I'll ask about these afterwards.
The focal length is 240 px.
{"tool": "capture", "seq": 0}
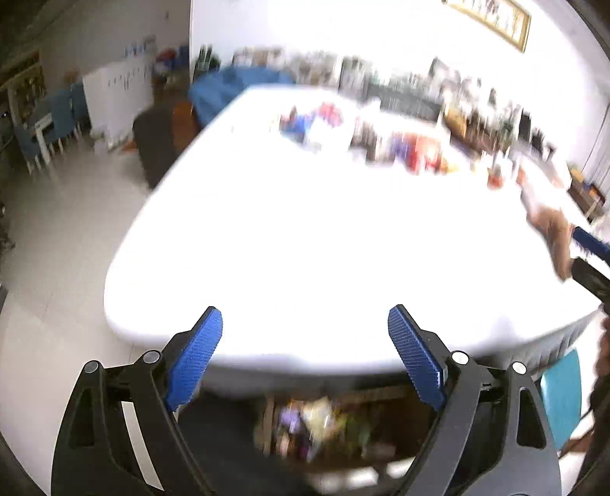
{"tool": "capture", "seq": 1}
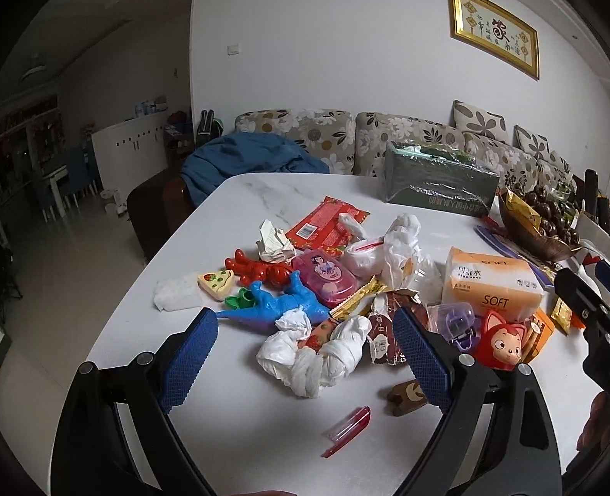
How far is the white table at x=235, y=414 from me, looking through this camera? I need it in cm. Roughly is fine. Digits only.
14
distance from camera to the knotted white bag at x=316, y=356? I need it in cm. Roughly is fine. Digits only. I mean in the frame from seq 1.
15
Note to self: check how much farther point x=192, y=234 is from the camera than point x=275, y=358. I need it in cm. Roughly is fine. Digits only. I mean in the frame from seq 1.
19
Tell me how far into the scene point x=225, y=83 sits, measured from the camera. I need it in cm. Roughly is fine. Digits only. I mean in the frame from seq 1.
132
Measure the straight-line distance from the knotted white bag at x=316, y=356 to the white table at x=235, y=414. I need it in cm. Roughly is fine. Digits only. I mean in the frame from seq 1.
8
